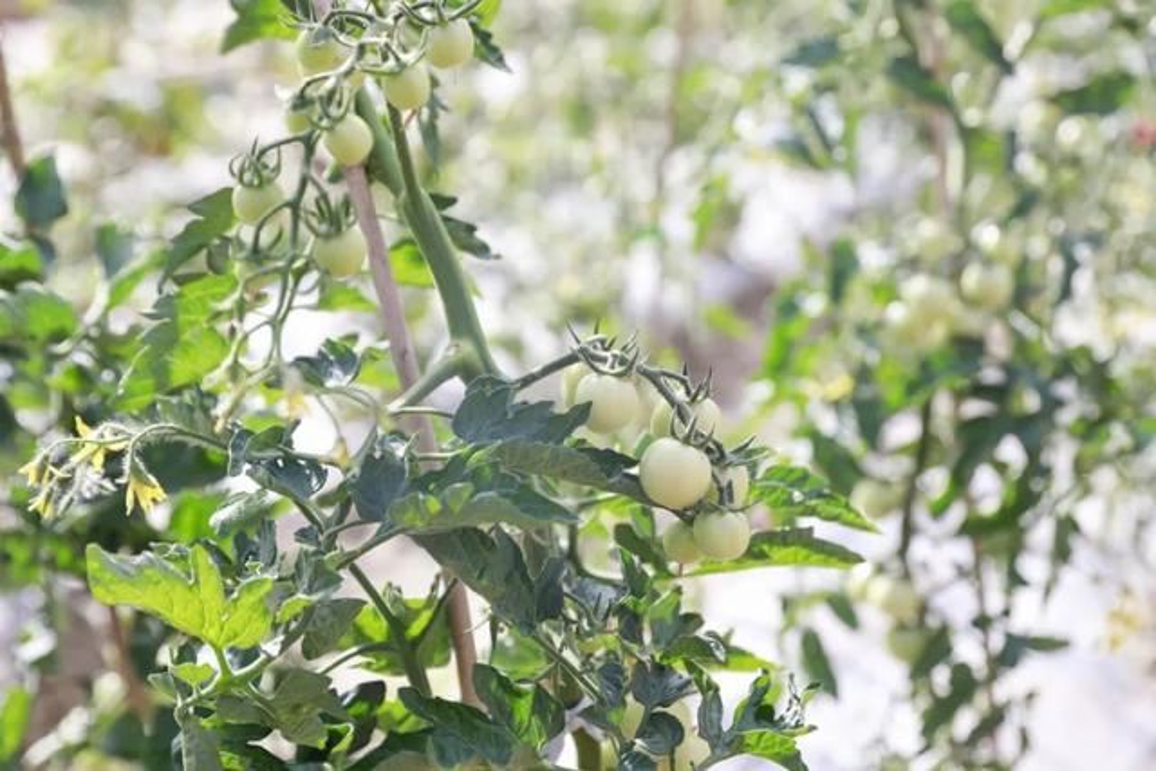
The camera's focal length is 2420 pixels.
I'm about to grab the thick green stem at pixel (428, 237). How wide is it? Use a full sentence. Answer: The breadth of the thick green stem at pixel (428, 237) is about 0.011 meters.
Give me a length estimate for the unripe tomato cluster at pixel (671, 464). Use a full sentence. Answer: Lengthwise, the unripe tomato cluster at pixel (671, 464) comes in at around 0.085 meters.
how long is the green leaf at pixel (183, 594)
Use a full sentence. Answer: The true length of the green leaf at pixel (183, 594), not its pixel size, is 0.062 meters.
